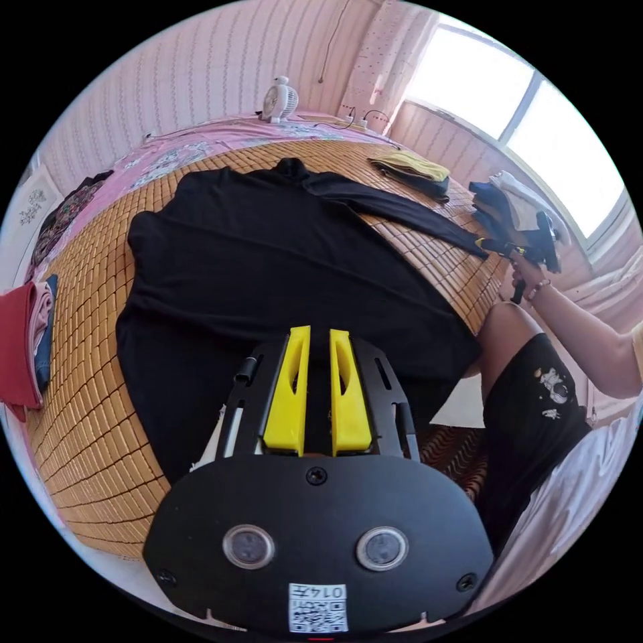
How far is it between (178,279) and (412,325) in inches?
12.37

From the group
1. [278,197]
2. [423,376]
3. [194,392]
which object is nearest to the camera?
[194,392]

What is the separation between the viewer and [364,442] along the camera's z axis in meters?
0.061

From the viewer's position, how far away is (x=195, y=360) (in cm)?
16.9

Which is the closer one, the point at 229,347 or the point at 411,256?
the point at 229,347

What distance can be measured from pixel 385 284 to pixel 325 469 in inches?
9.49

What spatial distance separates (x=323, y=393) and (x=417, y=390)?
11.4cm

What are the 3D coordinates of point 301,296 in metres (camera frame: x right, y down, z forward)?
(-0.026, -0.038, 0.219)

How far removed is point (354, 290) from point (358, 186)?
0.294m

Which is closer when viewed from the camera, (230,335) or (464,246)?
(230,335)

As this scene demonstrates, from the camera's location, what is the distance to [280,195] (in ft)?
0.960

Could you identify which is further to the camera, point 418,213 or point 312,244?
point 418,213

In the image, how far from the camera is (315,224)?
273mm

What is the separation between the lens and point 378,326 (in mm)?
222

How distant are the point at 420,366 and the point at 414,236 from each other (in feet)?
0.856

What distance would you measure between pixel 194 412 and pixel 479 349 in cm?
38.7

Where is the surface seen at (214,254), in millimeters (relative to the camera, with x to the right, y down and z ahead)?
(-150, -101, 221)

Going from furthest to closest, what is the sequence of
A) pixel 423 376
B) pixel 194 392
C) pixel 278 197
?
pixel 278 197 > pixel 423 376 > pixel 194 392

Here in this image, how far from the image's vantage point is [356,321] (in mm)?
219

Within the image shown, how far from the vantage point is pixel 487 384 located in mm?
276

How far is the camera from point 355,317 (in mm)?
221

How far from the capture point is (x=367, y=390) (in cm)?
8.0

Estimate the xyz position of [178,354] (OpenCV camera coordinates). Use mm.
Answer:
(-157, 28, 166)
